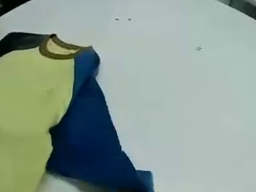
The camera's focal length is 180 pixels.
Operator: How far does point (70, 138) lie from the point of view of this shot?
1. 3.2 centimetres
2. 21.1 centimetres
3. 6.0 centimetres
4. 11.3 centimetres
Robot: 2
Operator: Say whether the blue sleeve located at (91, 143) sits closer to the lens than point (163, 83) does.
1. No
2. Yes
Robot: 2
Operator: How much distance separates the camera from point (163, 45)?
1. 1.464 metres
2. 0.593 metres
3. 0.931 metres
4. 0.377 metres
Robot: 4
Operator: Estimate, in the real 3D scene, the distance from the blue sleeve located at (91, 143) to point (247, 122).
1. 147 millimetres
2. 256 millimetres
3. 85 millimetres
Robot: 2
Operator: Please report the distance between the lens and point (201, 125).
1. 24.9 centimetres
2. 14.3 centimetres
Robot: 1
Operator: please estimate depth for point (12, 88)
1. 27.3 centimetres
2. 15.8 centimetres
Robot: 1
